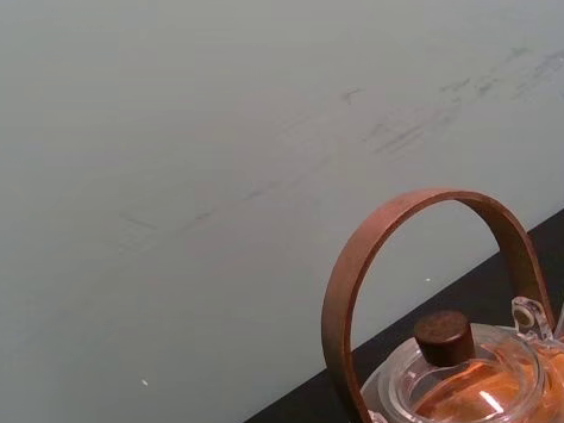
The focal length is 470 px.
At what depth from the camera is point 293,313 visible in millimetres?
443

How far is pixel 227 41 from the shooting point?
1.238 feet

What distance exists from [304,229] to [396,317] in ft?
0.435

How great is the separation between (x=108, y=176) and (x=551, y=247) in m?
0.397

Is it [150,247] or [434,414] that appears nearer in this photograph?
[434,414]

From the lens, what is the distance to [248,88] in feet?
1.281

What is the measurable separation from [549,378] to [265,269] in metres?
0.262

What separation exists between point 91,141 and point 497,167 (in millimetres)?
379

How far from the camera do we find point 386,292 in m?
0.457

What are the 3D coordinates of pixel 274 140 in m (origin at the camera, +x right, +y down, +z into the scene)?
(-0.007, -0.061, 0.405)

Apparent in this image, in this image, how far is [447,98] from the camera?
44.0cm

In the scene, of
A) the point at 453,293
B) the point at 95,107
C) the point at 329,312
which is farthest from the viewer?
the point at 453,293

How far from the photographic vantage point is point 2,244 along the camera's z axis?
1.215ft

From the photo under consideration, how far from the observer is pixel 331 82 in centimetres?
40.7

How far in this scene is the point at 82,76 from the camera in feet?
1.172

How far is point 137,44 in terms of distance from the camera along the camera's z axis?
14.22 inches

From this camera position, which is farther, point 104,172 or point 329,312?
point 104,172

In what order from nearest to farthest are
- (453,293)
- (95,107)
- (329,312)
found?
(329,312) < (95,107) < (453,293)

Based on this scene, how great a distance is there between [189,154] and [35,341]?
0.668 ft

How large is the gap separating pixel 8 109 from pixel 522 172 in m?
0.470

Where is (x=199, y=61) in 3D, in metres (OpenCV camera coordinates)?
(-0.066, -0.121, 0.375)

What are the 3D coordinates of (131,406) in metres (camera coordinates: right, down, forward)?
(-0.136, 0.176, 0.426)

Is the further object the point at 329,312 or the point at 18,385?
the point at 18,385
